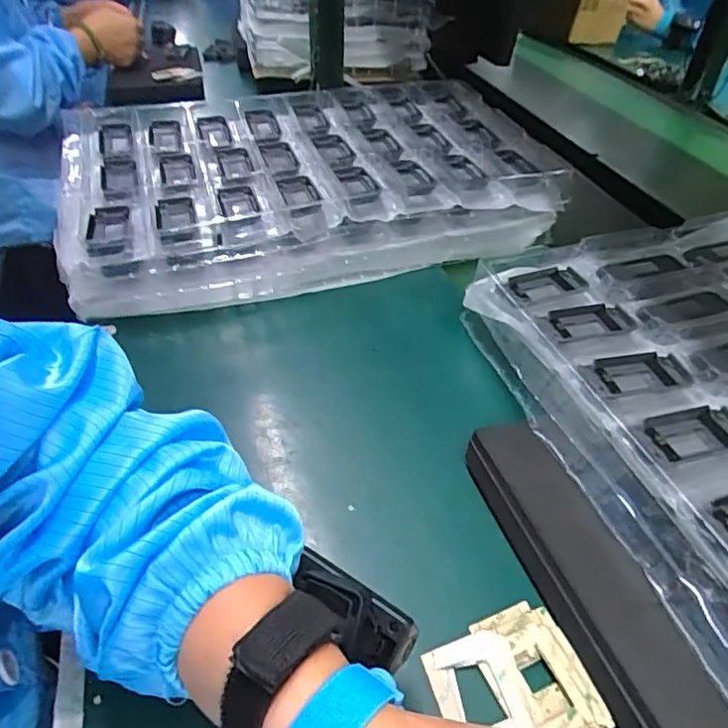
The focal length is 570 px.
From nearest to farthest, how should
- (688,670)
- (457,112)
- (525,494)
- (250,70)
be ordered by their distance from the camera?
(688,670), (525,494), (457,112), (250,70)

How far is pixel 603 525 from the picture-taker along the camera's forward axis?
1.170 ft

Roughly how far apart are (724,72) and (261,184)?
38.13 inches

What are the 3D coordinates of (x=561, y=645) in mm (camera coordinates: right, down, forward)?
(111, 158, 322)

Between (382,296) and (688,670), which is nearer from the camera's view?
(688,670)

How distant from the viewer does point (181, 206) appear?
0.553 meters

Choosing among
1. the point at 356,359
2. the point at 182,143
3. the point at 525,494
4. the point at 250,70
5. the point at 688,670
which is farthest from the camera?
the point at 250,70

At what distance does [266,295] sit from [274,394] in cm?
10.3

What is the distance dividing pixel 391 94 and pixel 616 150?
1.606 ft

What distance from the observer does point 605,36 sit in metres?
1.334

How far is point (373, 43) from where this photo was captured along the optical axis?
91.2 centimetres

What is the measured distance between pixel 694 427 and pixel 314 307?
1.132 feet

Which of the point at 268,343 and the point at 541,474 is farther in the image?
the point at 268,343

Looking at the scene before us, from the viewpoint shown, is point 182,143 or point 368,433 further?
point 182,143

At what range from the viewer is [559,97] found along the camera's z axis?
110.4 cm

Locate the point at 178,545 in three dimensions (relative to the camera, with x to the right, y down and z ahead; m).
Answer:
(-0.074, 0.072, 0.228)

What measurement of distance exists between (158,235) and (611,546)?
1.434 ft

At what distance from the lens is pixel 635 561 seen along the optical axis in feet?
1.106

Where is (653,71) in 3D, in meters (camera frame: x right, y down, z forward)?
(0.582, -0.588, 1.152)

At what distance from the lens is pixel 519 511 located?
1.169ft

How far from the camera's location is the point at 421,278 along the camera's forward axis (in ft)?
1.977

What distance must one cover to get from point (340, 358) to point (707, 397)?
0.298 meters

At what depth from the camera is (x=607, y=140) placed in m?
1.017
